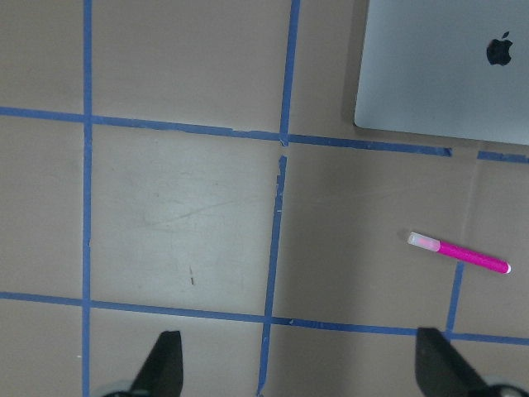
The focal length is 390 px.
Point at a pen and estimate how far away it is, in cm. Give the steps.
Pixel: (458, 253)
Edge pixels: (409, 237), (511, 269)
Size in the image = √((511 − 409)² + (269 − 237)²) = 107 px
Actual size ≈ 14.0 cm
Distance = focal length × actual size / size in the image = 390 × 14.0 / 107 = 51.0 cm
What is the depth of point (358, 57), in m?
0.443
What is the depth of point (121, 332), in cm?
52.3
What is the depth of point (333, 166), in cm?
47.2
